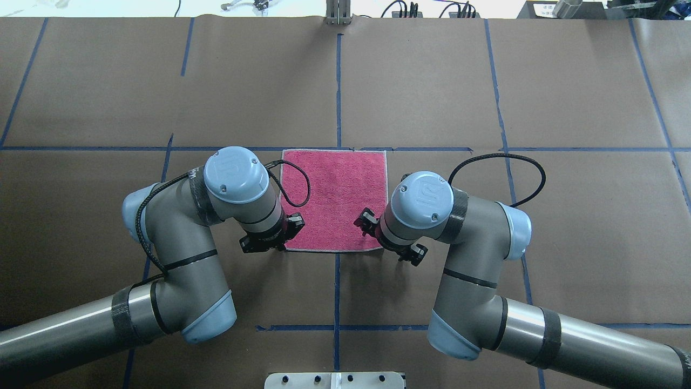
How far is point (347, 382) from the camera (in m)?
0.710
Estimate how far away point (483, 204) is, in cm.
52.0
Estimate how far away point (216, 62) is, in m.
0.980
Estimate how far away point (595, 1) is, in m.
1.134
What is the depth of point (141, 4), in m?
1.197
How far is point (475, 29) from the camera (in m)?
1.027
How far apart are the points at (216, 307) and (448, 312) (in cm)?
31.2
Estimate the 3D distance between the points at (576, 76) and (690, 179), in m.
0.352
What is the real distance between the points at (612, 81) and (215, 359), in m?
1.151
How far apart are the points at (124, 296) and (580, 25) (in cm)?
122.8
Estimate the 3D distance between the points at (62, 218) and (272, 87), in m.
0.557
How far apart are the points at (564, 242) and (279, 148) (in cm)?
67.3
